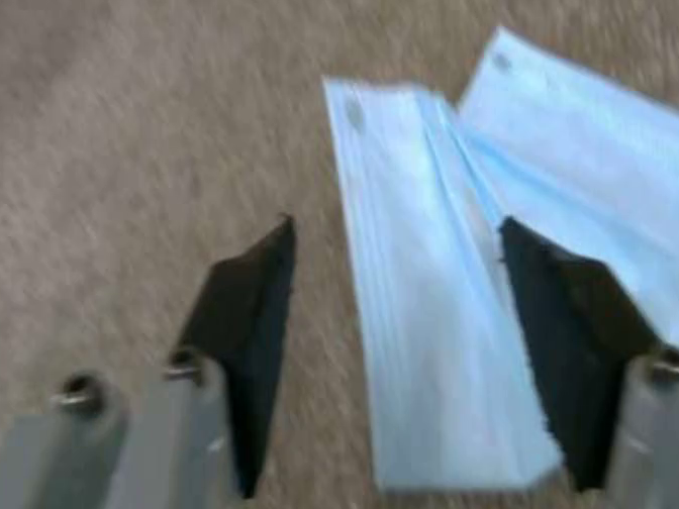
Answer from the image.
> How much greater is the camera distance to the spot at pixel [637, 113] than to the spot at pixel [641, 399]? Tell me briefly.
3.1 inches more distance.
> Between the spot at pixel [571, 280] and the folded pale-blue paper located at [443, 302], which is further from where the shot was taken? Tell me briefly.
It's the folded pale-blue paper located at [443, 302].
> Camera distance of the spot at pixel [437, 469]? Tell me briefly.
Roughly 5.4 inches.
> Depth of the spot at pixel [200, 363] from the viewer? Tell me briefly.
The camera is 3.2 inches from the spot at pixel [200, 363].
> How far would I have to move to get from the folded pale-blue paper located at [443, 302] to the spot at pixel [641, 399] in a straight line? Tell me briefly.
They're about 3.0 inches apart.
> Depth estimate for the spot at pixel [329, 485], please. Tell me briefly.
About 5.8 inches from the camera.
> How far is the spot at pixel [512, 416] away from the spot at pixel [571, 280]? Tell me briefly.
My estimate is 2.0 inches.
> Camera-to-spot at pixel [512, 416] range? Tell me briefly.
Roughly 5.3 inches from the viewpoint.
